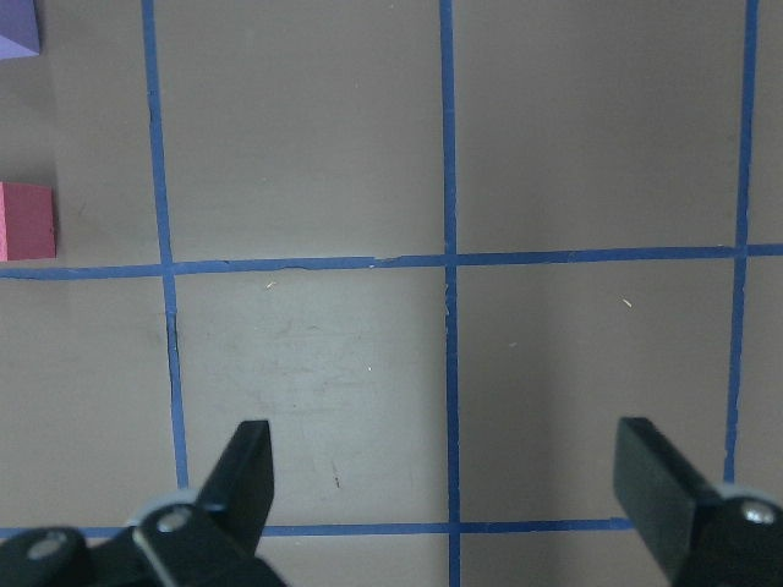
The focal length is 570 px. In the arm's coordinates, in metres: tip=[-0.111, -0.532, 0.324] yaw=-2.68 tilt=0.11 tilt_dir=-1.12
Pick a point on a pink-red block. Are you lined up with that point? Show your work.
Pink-red block: at (26, 204)
Spot straight below the gripper: (424, 298)
Error right in the image ≈ -0.315 m
Error up in the image ≈ 0.083 m
Image right, in the arm's axes = (cos(yaw), sin(yaw)) = (cos(-2.68), sin(-2.68)) = (-0.895, -0.445)
Image up, in the arm's axes = (-sin(yaw), cos(yaw)) = (0.445, -0.895)
Move = error right · image right + error up · image up = -0.315 · (-0.895, -0.445) + 0.083 · (0.445, -0.895) = (0.319, 0.066) m
Goal = tip + move = (-0.111, -0.532) + (0.319, 0.066) = (0.208, -0.466) m
Length of the move = √(0.319² + 0.066²) = 0.326 m
Lined up (within 0.02 m)? 0.326 ≥ 0.02, so no
